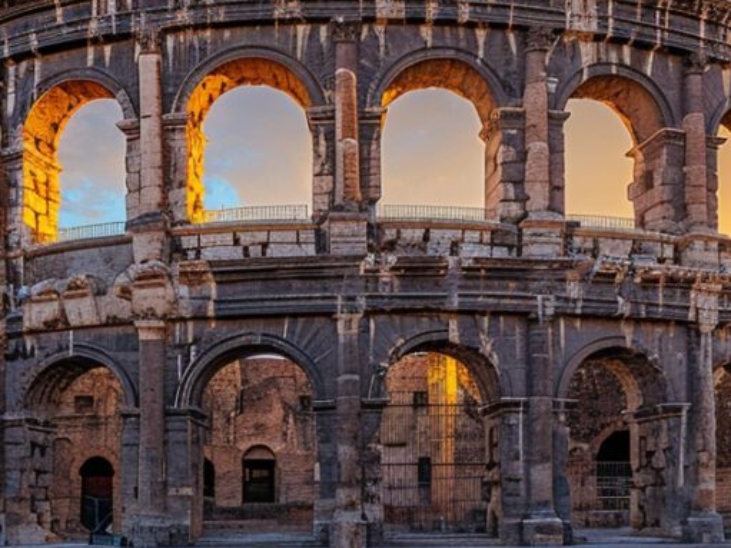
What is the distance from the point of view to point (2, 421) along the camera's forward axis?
19.7 meters

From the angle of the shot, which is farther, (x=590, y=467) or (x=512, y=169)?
(x=590, y=467)

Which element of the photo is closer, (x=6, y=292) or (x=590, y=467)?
(x=6, y=292)

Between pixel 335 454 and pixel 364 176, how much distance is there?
4255 millimetres

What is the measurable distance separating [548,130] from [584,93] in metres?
2.17

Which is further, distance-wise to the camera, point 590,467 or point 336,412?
point 590,467

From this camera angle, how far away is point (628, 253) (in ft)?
63.7

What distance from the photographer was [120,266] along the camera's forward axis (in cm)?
1900

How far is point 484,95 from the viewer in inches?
773

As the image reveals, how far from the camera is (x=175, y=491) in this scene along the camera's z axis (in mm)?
18208

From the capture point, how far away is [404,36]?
18988 millimetres

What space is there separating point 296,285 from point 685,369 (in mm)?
6494

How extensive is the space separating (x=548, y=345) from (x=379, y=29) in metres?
5.59

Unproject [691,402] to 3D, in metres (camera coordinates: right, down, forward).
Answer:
(5.18, 2.02, 19.51)

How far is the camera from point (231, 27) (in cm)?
1904

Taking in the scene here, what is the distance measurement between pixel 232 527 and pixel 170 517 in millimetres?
8730

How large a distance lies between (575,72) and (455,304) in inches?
176

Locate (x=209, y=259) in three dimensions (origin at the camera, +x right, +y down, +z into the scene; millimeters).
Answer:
(-2385, -228, 18363)

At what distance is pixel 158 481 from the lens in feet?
59.7

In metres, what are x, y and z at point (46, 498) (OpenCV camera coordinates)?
(-5.24, 3.67, 19.94)

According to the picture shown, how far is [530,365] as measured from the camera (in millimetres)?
18522
